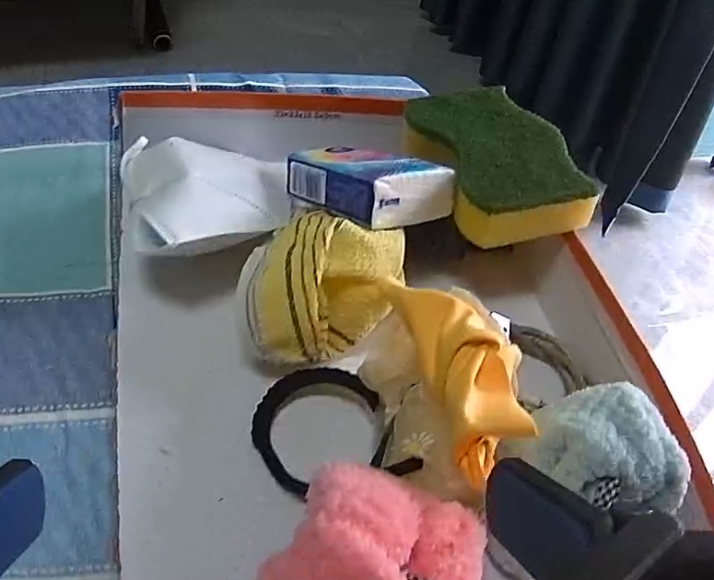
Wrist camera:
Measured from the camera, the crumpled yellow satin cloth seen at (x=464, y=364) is 231 millimetres away.
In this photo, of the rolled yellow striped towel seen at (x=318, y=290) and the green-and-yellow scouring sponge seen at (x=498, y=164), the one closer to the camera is the rolled yellow striped towel.
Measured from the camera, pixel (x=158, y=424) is 266 millimetres away.
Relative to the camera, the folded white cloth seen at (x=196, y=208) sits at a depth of 293 millimetres.
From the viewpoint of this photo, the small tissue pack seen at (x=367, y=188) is 296 millimetres away.
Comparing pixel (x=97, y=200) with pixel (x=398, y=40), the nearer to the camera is pixel (x=97, y=200).
